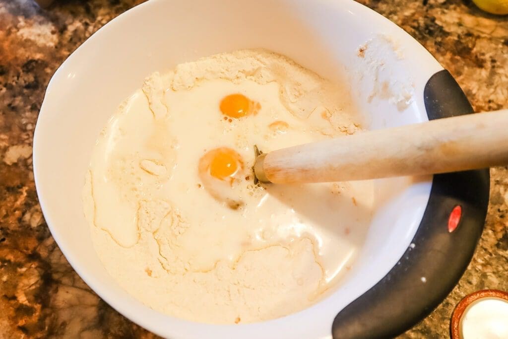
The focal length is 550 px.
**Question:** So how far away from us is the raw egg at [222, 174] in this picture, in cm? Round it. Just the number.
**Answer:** 45

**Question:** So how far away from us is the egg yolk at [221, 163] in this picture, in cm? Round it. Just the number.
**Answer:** 45

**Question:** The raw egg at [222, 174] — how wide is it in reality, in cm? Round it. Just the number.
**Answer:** 3

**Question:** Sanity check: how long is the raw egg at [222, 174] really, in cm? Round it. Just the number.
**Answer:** 5

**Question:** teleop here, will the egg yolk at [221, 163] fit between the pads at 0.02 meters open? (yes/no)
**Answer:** No.

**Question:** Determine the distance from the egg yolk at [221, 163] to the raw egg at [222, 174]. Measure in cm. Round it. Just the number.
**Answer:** 1

